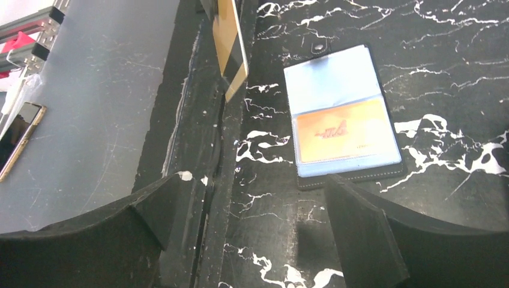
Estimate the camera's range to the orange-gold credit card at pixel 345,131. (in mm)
262mm
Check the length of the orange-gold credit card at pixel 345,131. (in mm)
91mm
